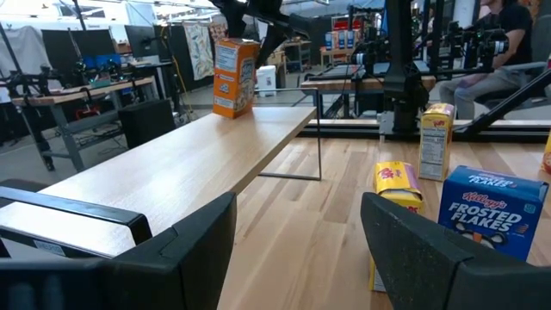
Vertical direction only, in the image: which way is the blue cereal box at (492, 201) from the orange box at (236, 50), up or down? down
The yellow cereal box at (394, 180) won't move. To reach it, does the orange box at (236, 50) go up or down in the image? down
Say left or right: where is the gripper relative to the orange box at (236, 50) in the picture? right
So in this shot, is the yellow cereal box at (394, 180) right or left of the orange box at (236, 50)? right
